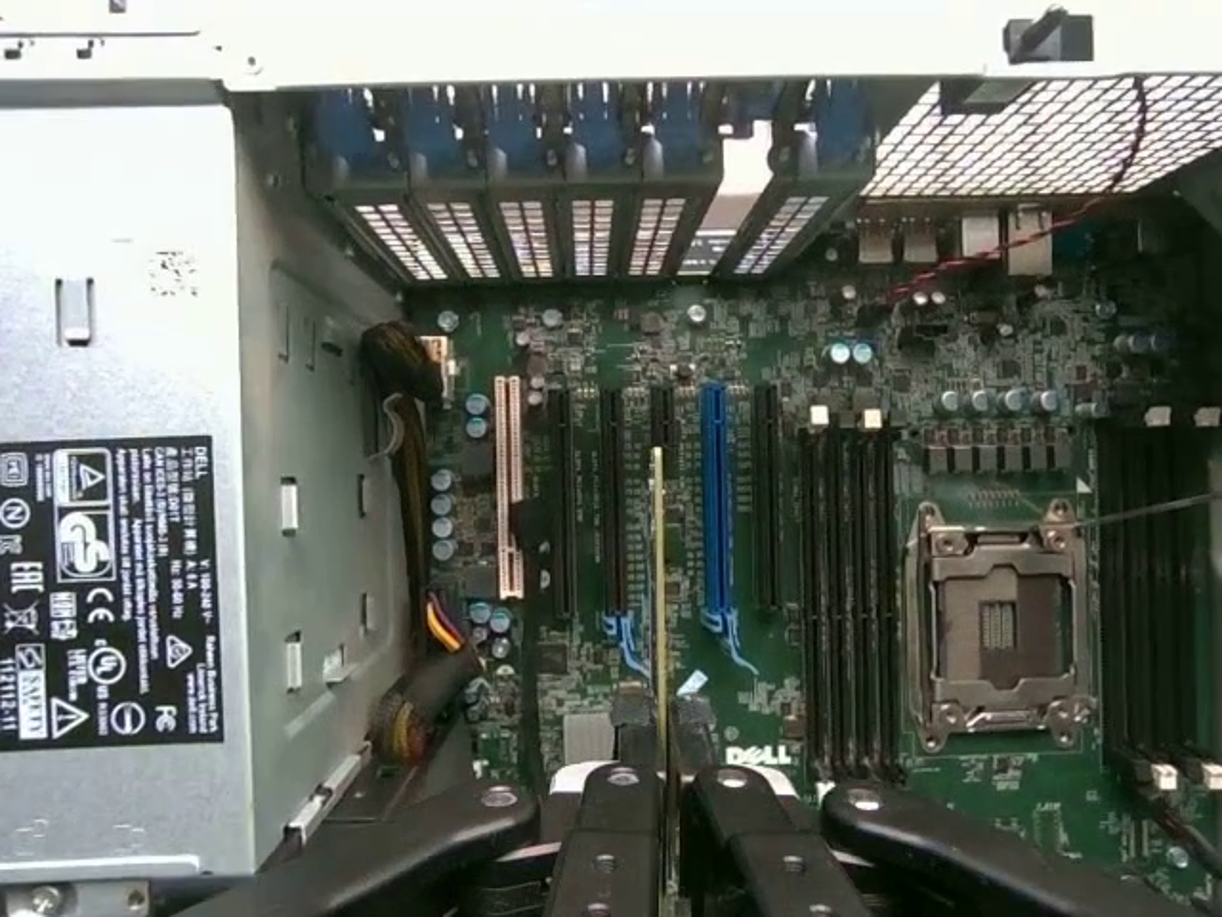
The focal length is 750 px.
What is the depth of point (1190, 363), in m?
0.310
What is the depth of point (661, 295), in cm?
30.5
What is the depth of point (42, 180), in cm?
15.4
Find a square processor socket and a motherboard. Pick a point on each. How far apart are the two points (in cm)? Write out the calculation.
Square processor socket: pixel (995, 597), depth ≈ 30.4 cm
Motherboard: pixel (875, 467), depth ≈ 30.5 cm
Offset in the image plane ≈ 7.2 cm
Depth offset = 30.5 - 30.4 = 0.1 cm
Straight-line distance = √(offset in the image plane² + depth offset²) = √(7.2² + 0.1²) = 7.2 cm
